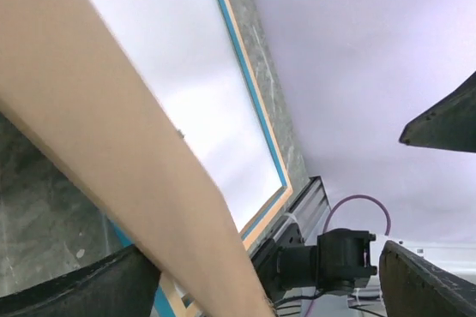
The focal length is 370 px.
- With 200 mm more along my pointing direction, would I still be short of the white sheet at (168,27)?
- Yes
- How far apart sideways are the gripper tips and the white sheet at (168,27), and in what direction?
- 136 mm to the left
